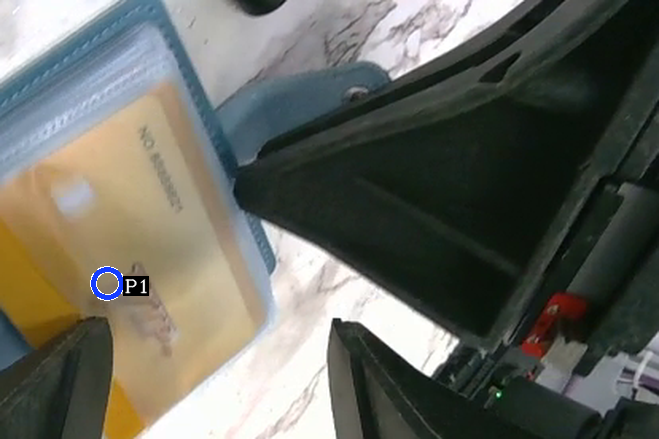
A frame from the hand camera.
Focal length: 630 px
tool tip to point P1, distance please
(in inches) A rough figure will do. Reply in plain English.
About 1 in.
